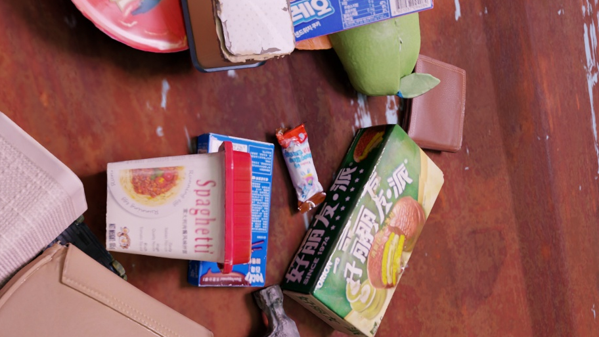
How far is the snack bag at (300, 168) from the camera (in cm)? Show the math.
Edges: (289, 129), (314, 208)
True size ≈ 9.5 cm
Size in the image = √((314 − 289)² + (208 − 129)²) = 83 px
Focal length ≈ 600 px
Distance = focal length × true size / size in the image = 600 × 9.5 / 83 = 68.7 cm
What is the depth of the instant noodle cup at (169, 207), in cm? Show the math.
Edges: (106, 207), (251, 207)
True size ≈ 13.2 cm
Size in the image = 251 − 106 = 145 px
Distance = focal length × true size / size in the image = 600 × 13.2 / 145 = 54.6 cm
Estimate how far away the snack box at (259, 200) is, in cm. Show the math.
Edges: (236, 137), (225, 287)
True size ≈ 16.0 cm
Size in the image = √((236 − 225)² + (287 − 137)²) = 150 px
Distance = focal length × true size / size in the image = 600 × 16.0 / 150 = 64.0 cm
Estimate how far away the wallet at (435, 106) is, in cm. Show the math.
Edges: (441, 61), (430, 149)
True size ≈ 12.2 cm
Size in the image = √((441 − 430)² + (149 − 61)²) = 89 px
Distance = focal length × true size / size in the image = 600 × 12.2 / 89 = 82.2 cm
